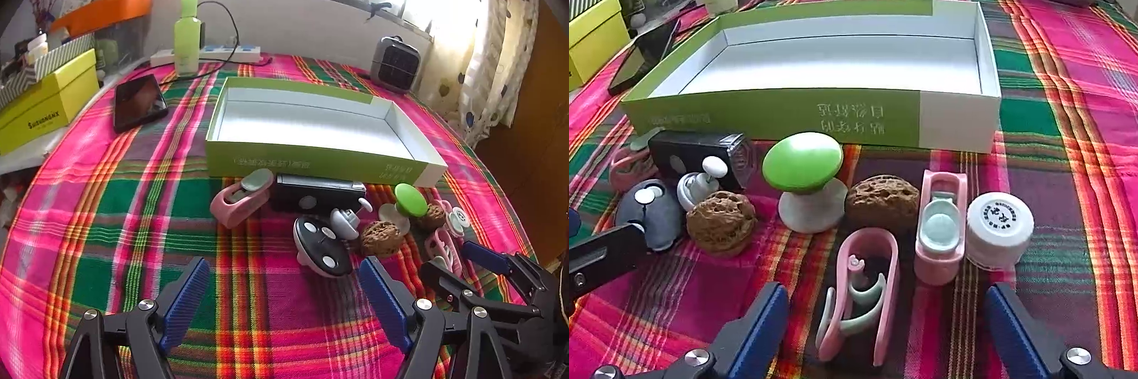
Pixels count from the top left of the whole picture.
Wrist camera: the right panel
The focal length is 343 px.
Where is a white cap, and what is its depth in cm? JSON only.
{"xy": [999, 231], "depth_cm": 12.1}
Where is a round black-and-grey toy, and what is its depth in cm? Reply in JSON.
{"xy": [650, 212], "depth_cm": 13.7}
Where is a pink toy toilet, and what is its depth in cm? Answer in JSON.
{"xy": [942, 228], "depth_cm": 11.9}
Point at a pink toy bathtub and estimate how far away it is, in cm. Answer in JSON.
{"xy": [861, 295], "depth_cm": 11.4}
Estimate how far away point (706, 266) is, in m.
0.138
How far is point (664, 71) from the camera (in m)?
0.217
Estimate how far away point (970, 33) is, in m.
0.254
